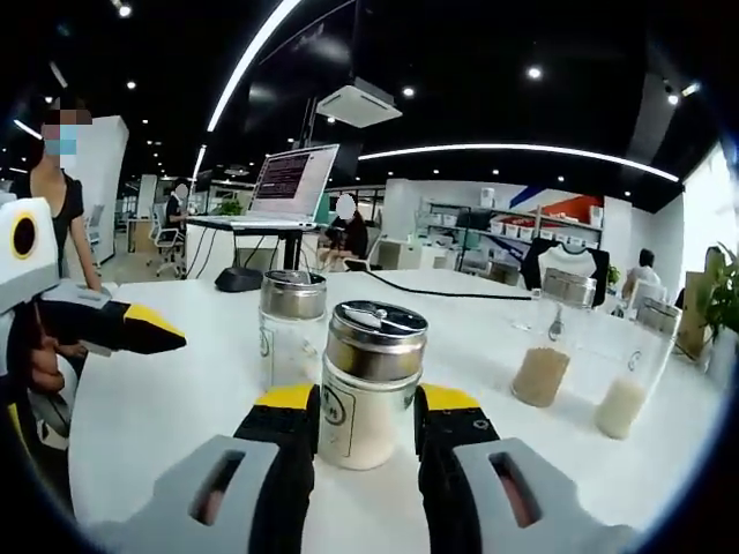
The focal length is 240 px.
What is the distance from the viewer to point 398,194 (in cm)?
543.4

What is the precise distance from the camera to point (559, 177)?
11.225 feet

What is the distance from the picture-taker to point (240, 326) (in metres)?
0.25

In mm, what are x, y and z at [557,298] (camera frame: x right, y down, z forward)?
(157, 18, 156)

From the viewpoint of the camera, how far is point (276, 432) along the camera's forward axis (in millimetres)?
61

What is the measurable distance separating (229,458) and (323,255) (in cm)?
231.6

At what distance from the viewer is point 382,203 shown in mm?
5604

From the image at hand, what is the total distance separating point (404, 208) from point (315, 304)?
5577mm

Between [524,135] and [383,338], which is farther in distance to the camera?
[524,135]

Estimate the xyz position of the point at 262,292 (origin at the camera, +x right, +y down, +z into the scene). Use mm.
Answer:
(-67, 10, 146)

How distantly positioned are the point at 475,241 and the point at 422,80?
2.48 meters

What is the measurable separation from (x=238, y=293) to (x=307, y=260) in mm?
1872

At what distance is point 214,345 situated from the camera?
198 mm

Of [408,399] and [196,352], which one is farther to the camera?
[196,352]

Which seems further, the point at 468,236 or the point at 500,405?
the point at 468,236

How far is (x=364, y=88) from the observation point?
2236 mm

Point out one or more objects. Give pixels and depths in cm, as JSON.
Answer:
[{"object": "seasoning bottle", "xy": [371, 384], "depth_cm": 8.7}, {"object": "spare bottle", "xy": [291, 327], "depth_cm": 14.0}]

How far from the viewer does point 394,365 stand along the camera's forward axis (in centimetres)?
8.7
